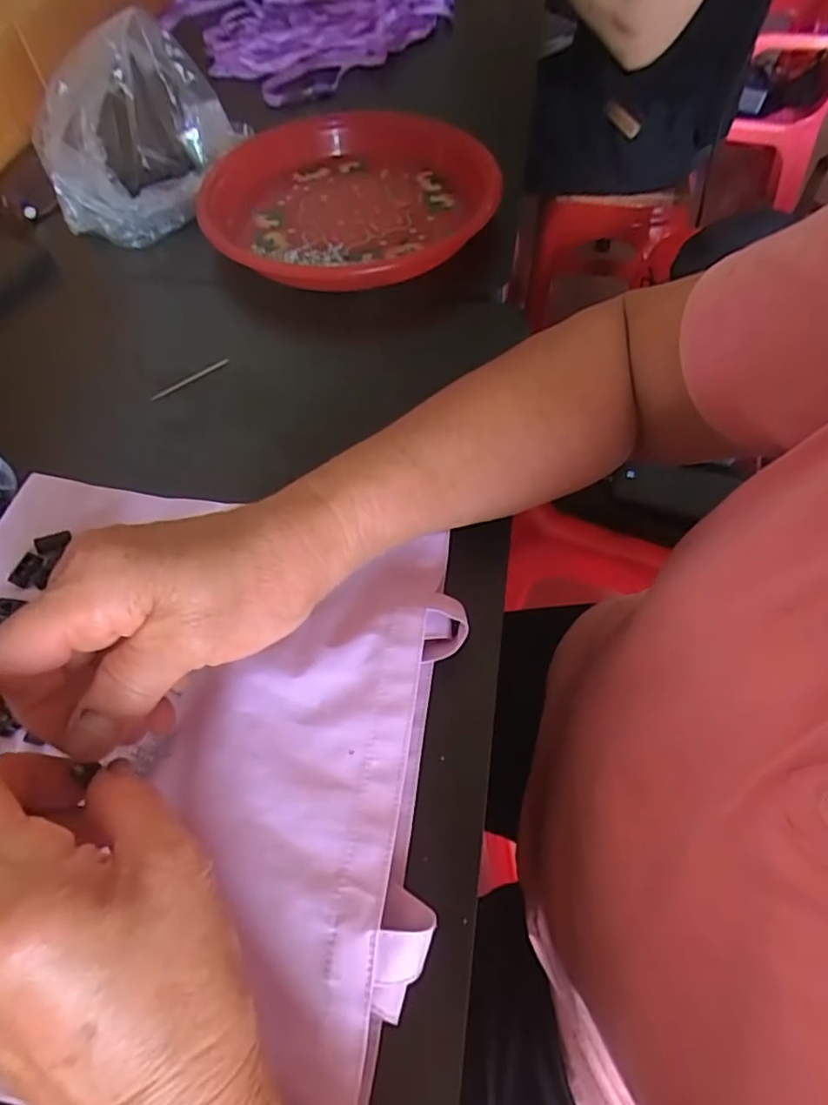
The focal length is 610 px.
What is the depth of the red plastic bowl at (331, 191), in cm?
48.4
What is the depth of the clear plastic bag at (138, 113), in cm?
47.3
